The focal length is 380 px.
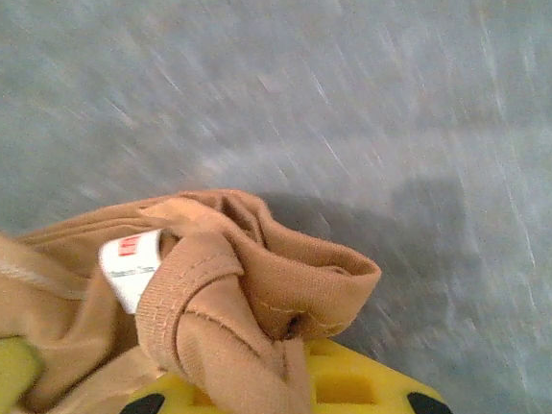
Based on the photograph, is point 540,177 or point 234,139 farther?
point 234,139

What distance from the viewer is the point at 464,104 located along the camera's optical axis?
14.7cm

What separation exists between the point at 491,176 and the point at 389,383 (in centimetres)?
11.0

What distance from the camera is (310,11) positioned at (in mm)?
170

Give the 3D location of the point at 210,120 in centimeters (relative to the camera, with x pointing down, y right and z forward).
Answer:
(-4.3, -3.3, 18.9)

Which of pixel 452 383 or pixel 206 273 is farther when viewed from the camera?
pixel 452 383

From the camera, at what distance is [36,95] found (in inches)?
9.16

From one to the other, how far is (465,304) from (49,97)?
25.1cm

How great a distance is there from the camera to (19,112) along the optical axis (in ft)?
0.78

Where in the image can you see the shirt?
[251,300]

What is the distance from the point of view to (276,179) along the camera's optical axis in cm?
17.6

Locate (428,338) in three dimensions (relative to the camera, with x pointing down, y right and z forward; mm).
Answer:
(54, 63, 152)

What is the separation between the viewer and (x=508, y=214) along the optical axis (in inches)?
5.59

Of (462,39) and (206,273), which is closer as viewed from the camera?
(206,273)

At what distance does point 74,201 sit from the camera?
0.22 metres

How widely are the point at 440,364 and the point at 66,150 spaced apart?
0.745 ft

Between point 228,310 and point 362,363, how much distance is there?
28 millimetres

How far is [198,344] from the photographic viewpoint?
0.224ft
